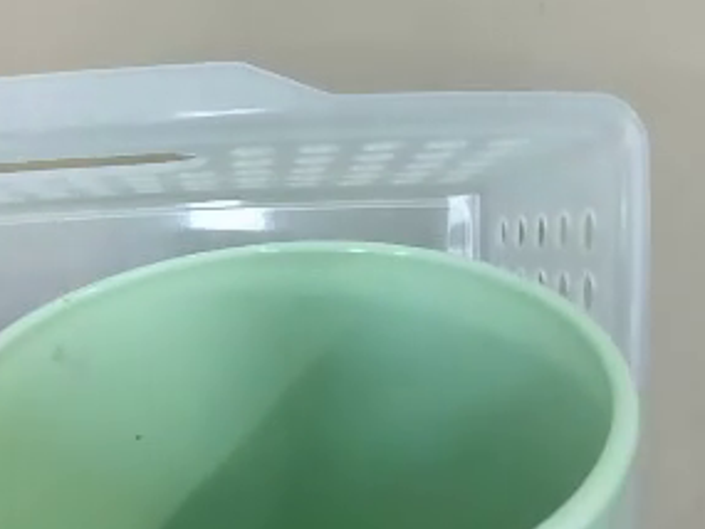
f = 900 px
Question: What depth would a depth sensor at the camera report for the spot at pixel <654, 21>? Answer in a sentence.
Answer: The camera is separated from the spot at pixel <654, 21> by 23.3 cm.

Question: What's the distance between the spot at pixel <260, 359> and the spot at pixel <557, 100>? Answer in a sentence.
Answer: Taking depth into account, the spot at pixel <260, 359> and the spot at pixel <557, 100> are 7.0 cm apart.

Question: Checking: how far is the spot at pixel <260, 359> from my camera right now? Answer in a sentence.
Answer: The range from the camera to the spot at pixel <260, 359> is 13.1 cm.

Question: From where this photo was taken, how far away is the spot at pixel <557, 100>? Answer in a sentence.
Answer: Along the camera's viewing axis, the spot at pixel <557, 100> is 15.4 cm out.

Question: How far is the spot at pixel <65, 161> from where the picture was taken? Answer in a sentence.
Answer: The camera sees the spot at pixel <65, 161> at a depth of 18.3 cm.

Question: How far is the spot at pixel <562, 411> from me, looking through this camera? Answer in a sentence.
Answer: The camera's distance to the spot at pixel <562, 411> comes out to 10.3 cm.

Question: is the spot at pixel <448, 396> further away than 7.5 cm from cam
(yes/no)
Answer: Yes.

